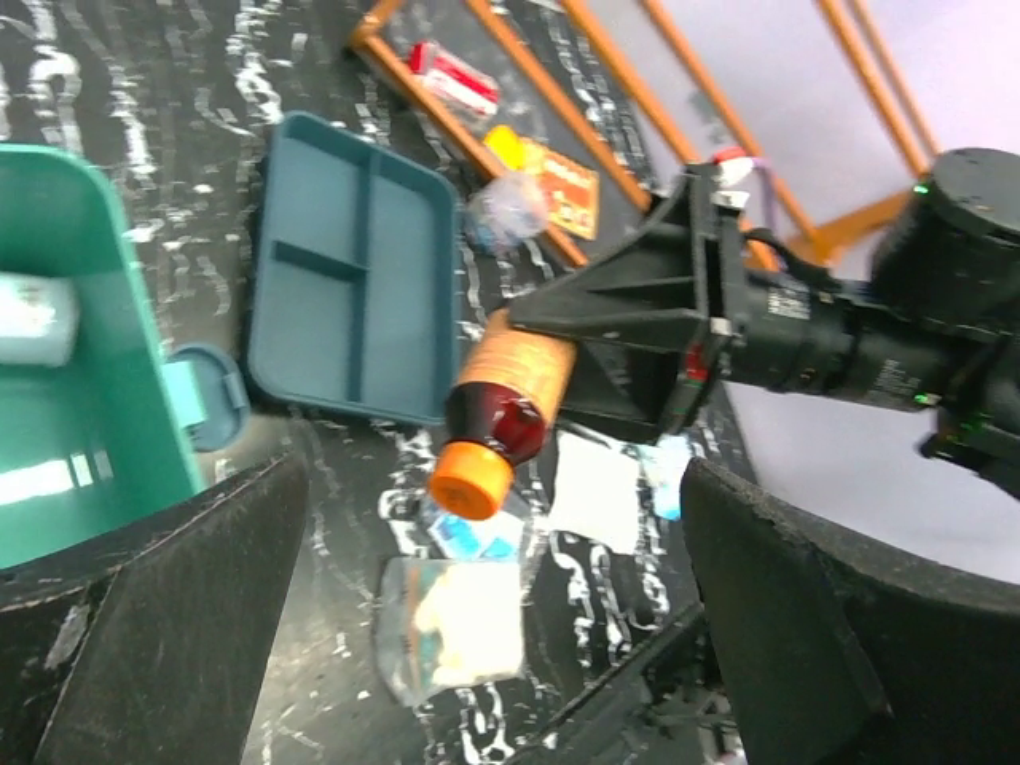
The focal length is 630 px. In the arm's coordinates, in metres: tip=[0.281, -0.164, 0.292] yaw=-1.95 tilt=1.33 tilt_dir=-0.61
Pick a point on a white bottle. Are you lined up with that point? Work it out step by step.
White bottle: at (37, 306)
Where the gripper would land, going straight down: (156, 551)
Gap right in the picture: about -0.085 m
Gap up in the picture: about 0.102 m
Picture right, in the arm's axes = (cos(yaw), sin(yaw)) = (cos(-1.95), sin(-1.95)) = (-0.370, -0.929)
Picture up, in the arm's axes = (-sin(yaw), cos(yaw)) = (0.929, -0.370)
Move = gap right * picture right + gap up * picture up = -0.085 * (-0.370, -0.929) + 0.102 * (0.929, -0.370) = (0.126, 0.041) m
New position = tip + move = (0.281, -0.164) + (0.126, 0.041) = (0.407, -0.123) m
Distance to move = sqrt(0.126^2 + 0.041^2) = 0.133 m
Lined up (within 0.02 m)? 0.133 >= 0.02, so no
